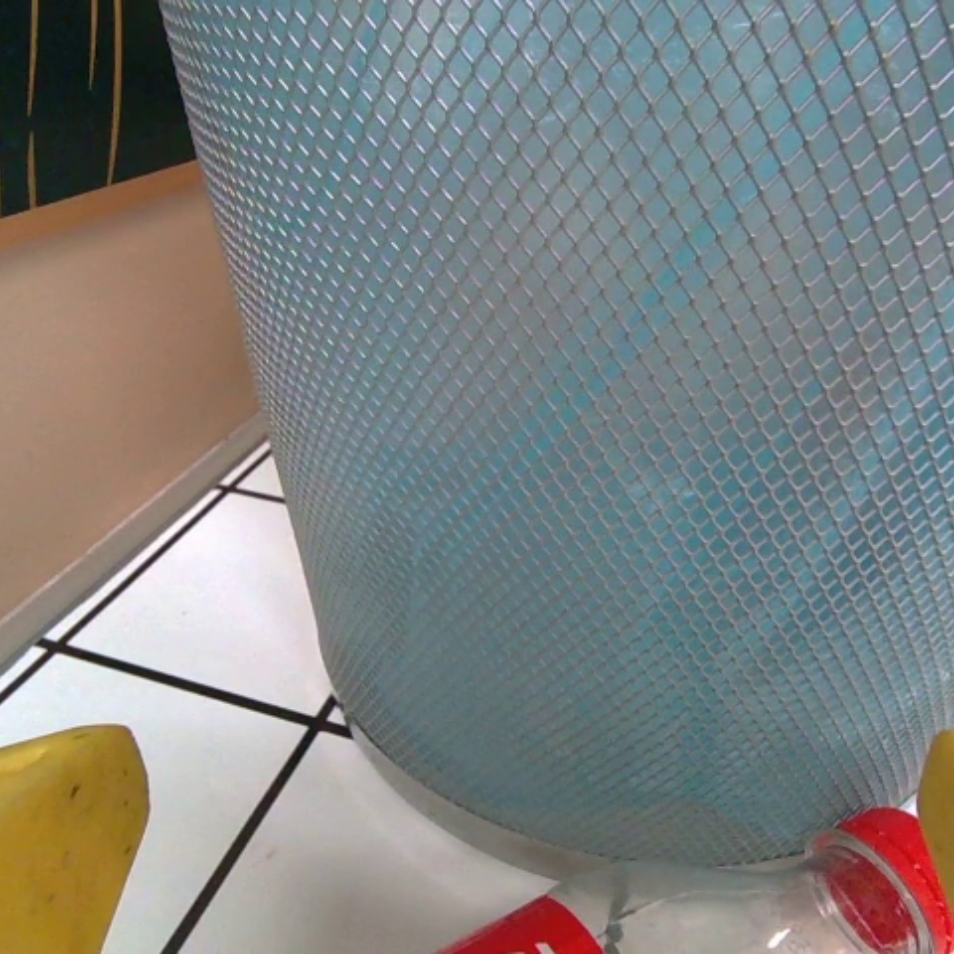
Question: If the camera pans right, does the red cap at x=889, y=833 leave the frame later or earlier than whatever is at the centre right now?
Answer: Later.

Question: In pixel coordinates, is x of the red cap at x=889, y=833 minus x of the label at x=545, y=925 negative or positive?
Answer: Positive.

Question: Sliding the label at x=545, y=925 toward the red-capped bottle at x=863, y=893? Push it left or right, as the camera sees it?
Answer: Right.

